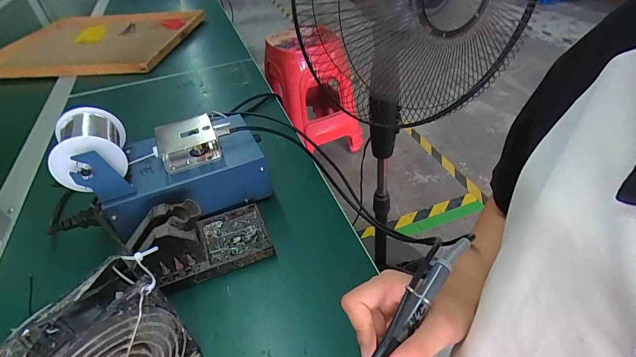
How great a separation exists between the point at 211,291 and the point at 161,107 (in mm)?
573

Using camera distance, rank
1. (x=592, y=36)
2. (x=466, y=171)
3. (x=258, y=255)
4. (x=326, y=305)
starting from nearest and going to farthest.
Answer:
(x=592, y=36)
(x=326, y=305)
(x=258, y=255)
(x=466, y=171)

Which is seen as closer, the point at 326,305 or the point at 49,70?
the point at 326,305

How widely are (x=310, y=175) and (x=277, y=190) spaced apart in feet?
0.20

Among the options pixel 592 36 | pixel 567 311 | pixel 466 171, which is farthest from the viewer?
pixel 466 171

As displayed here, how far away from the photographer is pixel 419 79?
2.031 feet

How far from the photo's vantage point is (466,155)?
1690 mm

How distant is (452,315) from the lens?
0.845ft

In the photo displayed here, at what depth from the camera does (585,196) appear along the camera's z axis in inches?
7.61

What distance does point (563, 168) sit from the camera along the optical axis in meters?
0.21

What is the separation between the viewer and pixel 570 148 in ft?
0.69

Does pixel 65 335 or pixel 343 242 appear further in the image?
pixel 343 242

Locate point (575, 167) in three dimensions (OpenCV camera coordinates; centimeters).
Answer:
(14.8, -0.6, 20.2)

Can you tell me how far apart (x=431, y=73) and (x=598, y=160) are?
450 millimetres

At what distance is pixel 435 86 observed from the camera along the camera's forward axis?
0.64 meters

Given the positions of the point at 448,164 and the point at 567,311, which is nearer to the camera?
the point at 567,311

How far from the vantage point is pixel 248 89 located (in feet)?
2.42

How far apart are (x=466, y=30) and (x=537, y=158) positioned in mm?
310

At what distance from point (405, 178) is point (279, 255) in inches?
51.52

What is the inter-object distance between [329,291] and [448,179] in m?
1.36

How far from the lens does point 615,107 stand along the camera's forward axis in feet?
0.63

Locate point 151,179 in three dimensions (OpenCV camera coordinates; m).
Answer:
(-0.188, 0.001, 0.396)

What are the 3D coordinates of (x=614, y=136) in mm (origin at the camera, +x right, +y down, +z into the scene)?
(158, -22, 186)
